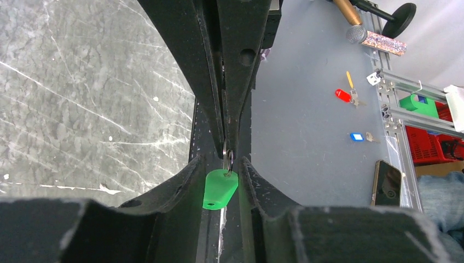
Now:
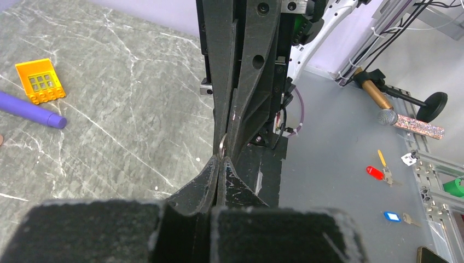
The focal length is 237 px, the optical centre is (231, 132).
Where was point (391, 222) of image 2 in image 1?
[355, 142]
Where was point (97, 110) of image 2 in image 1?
[1, 44]
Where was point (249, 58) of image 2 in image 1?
moved
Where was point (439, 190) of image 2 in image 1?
[396, 107]
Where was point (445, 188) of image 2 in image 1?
[401, 104]
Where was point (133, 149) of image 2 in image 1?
[69, 94]
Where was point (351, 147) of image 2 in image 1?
[321, 70]
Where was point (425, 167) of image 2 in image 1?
[387, 86]
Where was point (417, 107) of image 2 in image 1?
[384, 21]
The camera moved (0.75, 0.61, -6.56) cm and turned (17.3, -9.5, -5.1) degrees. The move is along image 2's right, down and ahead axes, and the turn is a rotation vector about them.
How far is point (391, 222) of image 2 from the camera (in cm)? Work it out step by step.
Same point in image 1: (355, 142)
Lens distortion: small
Without the rotation = (355, 142) rotated by (-17.3, 9.5, 5.1) degrees = (417, 238)
Disparity in x = 417 - 391 = 26 px
Pixels from centre = 417 - 231 = 186 px
Depth = (focal length * move right - pixels from centre * move ahead) / disparity = (237 * 0.75 - 186 * (-6.56)) / 26 = (177.75 - (-1220.16)) / 26 = 1397.91 / 26 = 53.8 cm
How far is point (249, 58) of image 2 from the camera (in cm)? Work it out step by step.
Same point in image 1: it moved, so can't triangulate
Depth ≈ 15.9 cm
